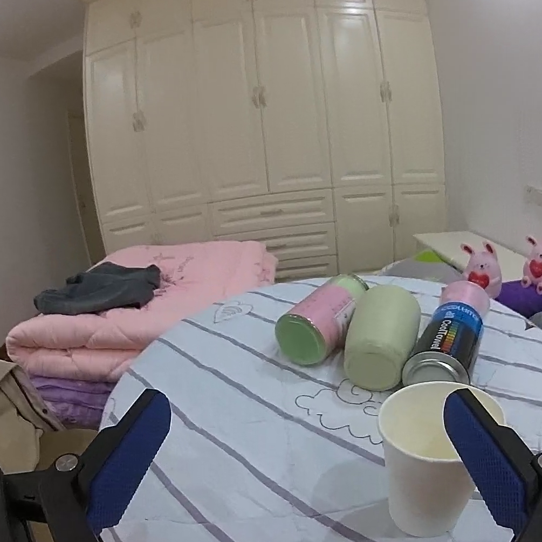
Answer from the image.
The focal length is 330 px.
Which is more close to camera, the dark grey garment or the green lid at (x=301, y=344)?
the green lid

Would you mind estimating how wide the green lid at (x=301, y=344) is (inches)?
about 2.5 inches

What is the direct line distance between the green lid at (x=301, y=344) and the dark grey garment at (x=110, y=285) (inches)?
about 35.8 inches

